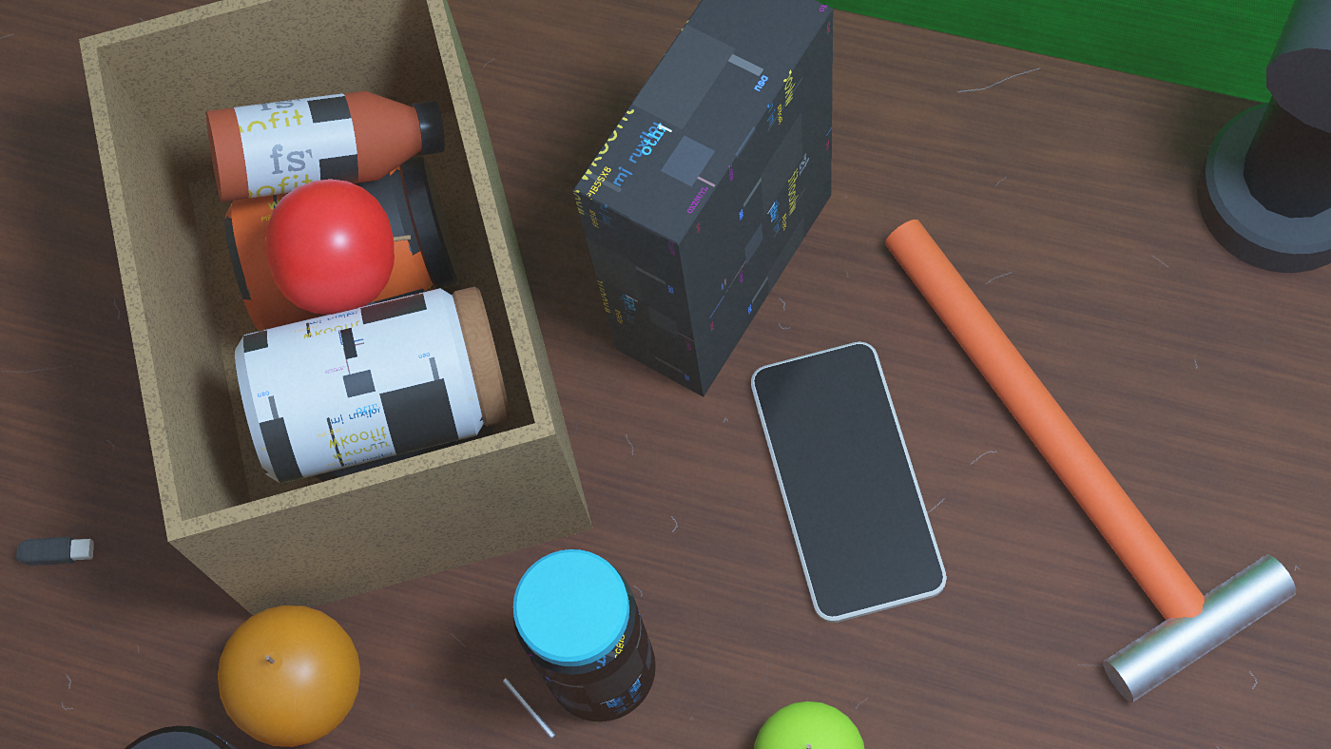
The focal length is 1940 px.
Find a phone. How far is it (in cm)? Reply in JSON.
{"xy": [847, 483], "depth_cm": 111.8}
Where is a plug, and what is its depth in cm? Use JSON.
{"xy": [54, 550], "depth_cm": 113.6}
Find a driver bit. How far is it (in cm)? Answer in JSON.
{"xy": [529, 707], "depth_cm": 109.1}
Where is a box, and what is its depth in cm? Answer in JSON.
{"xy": [711, 182], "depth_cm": 95.9}
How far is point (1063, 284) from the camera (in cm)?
116.0
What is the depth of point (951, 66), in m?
1.218
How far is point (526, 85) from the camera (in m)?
1.236
